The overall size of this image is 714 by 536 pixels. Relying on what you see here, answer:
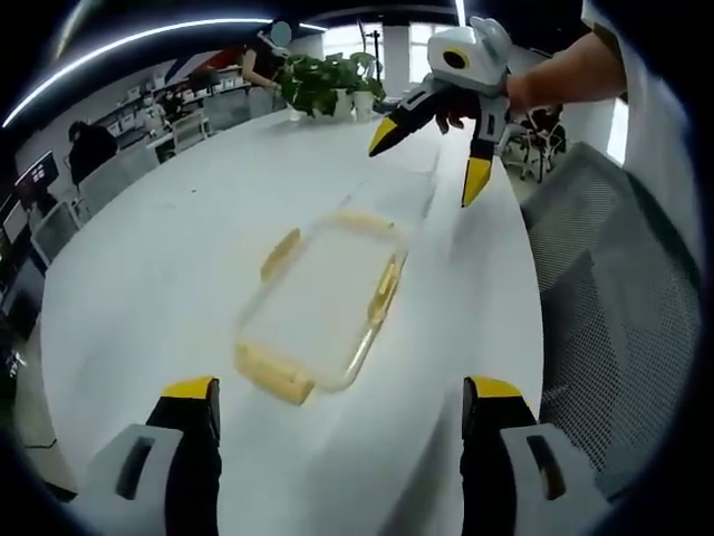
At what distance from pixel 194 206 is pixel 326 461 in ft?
1.408

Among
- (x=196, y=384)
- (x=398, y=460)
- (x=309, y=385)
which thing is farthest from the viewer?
(x=309, y=385)

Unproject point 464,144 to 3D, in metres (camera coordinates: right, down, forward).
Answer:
(0.316, -0.356, 0.547)

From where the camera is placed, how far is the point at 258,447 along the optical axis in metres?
0.116

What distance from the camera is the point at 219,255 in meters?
0.249

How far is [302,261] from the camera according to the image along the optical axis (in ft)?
0.764

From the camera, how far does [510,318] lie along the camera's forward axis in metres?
0.176

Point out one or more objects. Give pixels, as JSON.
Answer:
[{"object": "mesh chair", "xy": [602, 290]}, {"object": "white tabletop", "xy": [145, 268]}]

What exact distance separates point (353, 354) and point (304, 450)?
0.079m

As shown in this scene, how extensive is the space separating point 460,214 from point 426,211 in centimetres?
4.8

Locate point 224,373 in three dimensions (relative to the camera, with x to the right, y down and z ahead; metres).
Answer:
(-0.100, 0.080, 0.153)

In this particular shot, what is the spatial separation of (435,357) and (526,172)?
355.1 cm

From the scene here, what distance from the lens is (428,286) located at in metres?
0.206

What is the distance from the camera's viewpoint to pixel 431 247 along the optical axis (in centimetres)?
24.2

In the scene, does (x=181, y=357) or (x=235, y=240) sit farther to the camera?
(x=235, y=240)

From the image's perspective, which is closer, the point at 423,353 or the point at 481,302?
the point at 423,353

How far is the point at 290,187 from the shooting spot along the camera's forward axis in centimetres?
35.4

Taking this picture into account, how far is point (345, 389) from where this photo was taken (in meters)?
0.147
